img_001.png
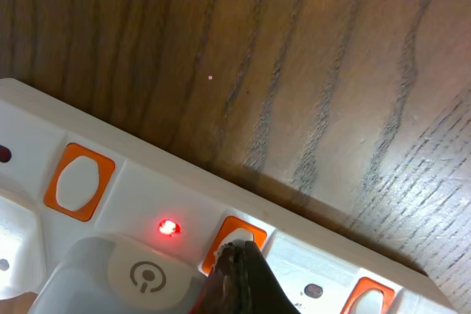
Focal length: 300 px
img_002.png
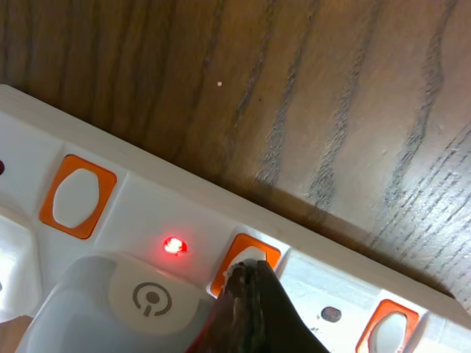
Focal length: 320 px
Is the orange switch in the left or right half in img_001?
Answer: left
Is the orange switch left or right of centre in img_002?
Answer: left
